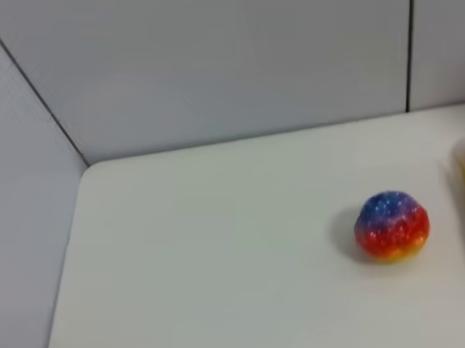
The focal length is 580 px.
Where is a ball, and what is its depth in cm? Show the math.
Pixel: (392, 225)
Endpoints: (365, 203), (418, 251)
Size in pixels = √((418 - 365)² + (251 - 203)²) = 72 px
Real size ≈ 6.5 cm
Distance from the camera = focal length · real size / size in pixels = 580 · 6.5 / 72 = 52.4 cm
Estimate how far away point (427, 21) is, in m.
0.560
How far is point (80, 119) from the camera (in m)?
0.677
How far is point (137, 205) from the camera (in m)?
0.681
